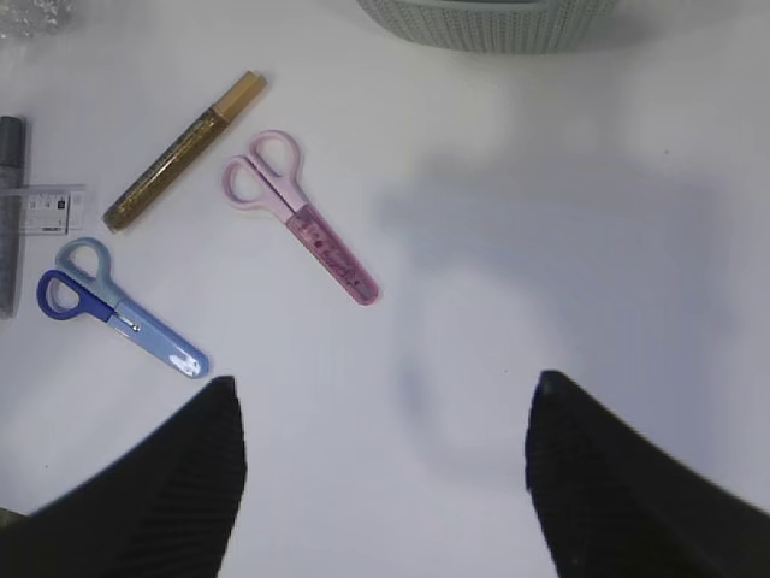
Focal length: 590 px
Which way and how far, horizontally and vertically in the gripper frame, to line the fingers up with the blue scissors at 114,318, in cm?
Left: 15.8 cm; down: 10.5 cm
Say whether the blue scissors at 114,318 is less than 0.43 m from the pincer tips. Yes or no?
Yes
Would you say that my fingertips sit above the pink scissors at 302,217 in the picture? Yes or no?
No
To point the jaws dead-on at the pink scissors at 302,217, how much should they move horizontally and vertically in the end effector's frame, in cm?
Left: 4.2 cm; down: 4.4 cm
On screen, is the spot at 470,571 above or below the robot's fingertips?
Below
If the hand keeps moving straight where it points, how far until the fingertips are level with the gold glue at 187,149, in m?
0.259 m
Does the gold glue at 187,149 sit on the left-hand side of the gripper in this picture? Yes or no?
Yes
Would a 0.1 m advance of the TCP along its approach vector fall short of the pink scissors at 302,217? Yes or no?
Yes
